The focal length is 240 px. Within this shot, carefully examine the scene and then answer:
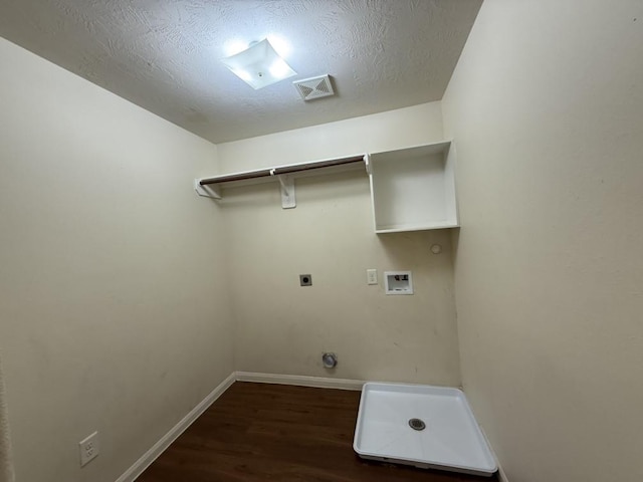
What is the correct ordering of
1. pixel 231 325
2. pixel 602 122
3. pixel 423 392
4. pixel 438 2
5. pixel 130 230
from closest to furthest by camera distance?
pixel 602 122 → pixel 438 2 → pixel 130 230 → pixel 423 392 → pixel 231 325

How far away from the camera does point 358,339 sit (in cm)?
204

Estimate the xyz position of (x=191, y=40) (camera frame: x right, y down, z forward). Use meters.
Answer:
(-0.61, -0.93, 1.14)

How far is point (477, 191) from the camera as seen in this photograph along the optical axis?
4.13 feet

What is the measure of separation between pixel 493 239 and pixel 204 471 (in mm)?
2001

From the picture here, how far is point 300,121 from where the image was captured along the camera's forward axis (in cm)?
196

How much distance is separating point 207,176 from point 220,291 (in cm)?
104

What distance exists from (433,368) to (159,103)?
8.94 ft

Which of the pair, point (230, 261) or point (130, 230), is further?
point (230, 261)

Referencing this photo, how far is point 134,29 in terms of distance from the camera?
106cm

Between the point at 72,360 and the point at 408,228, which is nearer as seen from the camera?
the point at 72,360

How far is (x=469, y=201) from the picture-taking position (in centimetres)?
138

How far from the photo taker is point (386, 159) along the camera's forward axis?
1.86 metres

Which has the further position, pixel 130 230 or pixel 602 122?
pixel 130 230

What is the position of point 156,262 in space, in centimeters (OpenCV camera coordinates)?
(-110, 14, 163)

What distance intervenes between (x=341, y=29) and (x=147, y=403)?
2.34 meters

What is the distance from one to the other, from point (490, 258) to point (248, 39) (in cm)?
155

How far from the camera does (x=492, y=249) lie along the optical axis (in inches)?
44.6

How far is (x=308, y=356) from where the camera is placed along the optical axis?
2146 millimetres

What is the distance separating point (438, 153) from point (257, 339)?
2.19 m

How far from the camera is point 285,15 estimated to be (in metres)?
1.04

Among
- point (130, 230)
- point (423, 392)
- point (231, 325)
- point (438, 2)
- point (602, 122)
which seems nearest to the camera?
point (602, 122)

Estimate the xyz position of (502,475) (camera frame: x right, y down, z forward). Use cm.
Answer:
(90, 116, 120)
